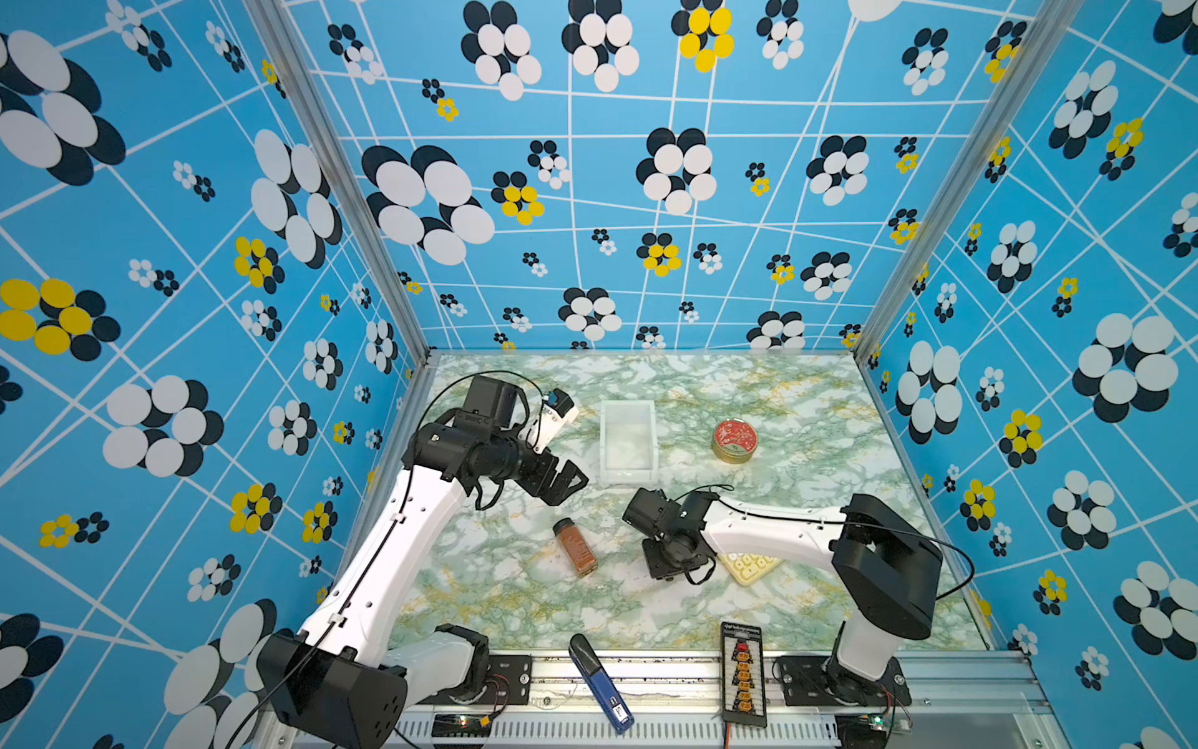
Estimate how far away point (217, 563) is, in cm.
64.3
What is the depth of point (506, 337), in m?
1.238
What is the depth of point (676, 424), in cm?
108.4
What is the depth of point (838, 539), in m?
0.477
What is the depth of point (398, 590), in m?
0.435
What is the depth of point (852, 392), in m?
1.137
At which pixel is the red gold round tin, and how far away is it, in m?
(734, 441), 1.004 m
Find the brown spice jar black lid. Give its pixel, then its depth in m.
(584, 563), 0.841 m
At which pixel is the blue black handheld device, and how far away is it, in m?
(579, 649), 0.733 m
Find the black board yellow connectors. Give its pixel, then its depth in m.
(742, 668), 0.743 m
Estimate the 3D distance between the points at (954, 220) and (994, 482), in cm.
51.7
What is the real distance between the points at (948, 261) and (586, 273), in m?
0.772
